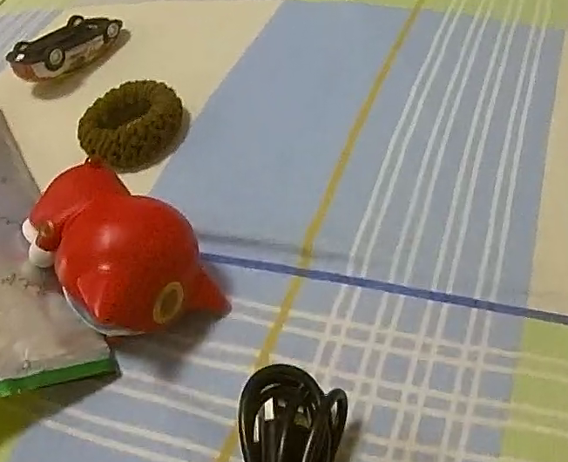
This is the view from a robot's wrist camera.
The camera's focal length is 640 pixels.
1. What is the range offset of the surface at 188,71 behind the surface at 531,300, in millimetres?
About 110 mm
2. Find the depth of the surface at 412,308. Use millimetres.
About 202 mm
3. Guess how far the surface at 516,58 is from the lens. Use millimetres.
About 281 mm
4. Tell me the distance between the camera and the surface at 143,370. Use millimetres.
About 201 mm
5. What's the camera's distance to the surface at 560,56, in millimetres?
About 280 mm
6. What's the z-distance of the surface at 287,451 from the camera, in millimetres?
About 137 mm
